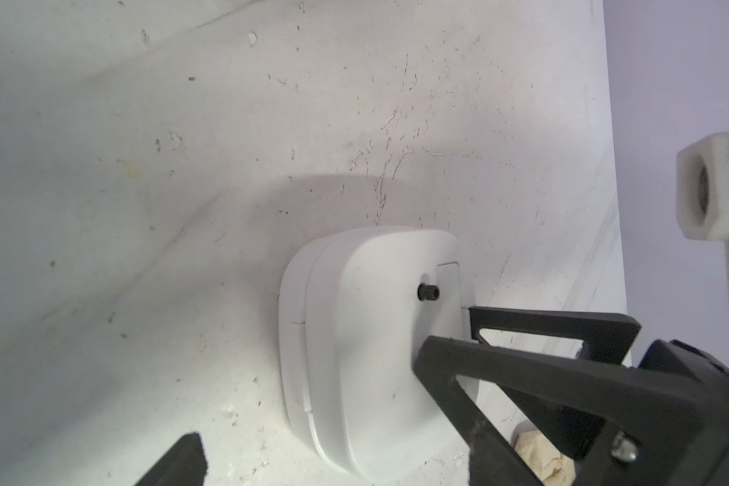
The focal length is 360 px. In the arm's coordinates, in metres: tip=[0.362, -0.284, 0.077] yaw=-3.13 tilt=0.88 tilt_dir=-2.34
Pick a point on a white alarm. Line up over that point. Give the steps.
White alarm: at (356, 347)
Going straight down, the gripper lands at: (247, 405)
Error right in the image ~ 0.022 m
Error up in the image ~ 0.023 m
Image right, in the arm's axes = (cos(yaw), sin(yaw)) = (cos(-3.13), sin(-3.13)) = (-1.000, -0.012)
Image up, in the arm's axes = (-sin(yaw), cos(yaw)) = (0.012, -1.000)
Move = error right * image right + error up * image up = 0.022 * (-1.000, -0.012) + 0.023 * (0.012, -1.000) = (-0.022, -0.023) m
Goal = tip + move = (0.362, -0.284) + (-0.022, -0.023) = (0.340, -0.307) m
Distance to move = sqrt((-0.022)**2 + (-0.023)**2) = 0.032 m
Lined up before the move (within 0.02 m)? 0.032 >= 0.02, so no
